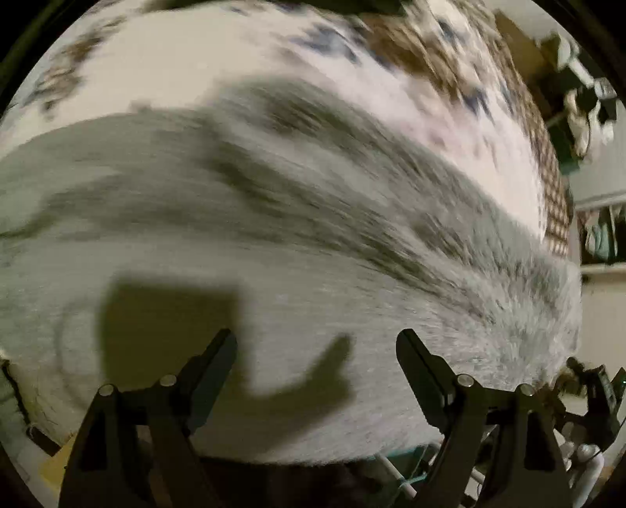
[INFO] sensor-to-spot at (139, 340) distance (m): 0.112
[INFO] measured depth of the spot at (292, 155) (m): 0.142
[INFO] range to the spot at (234, 161) (m): 0.133
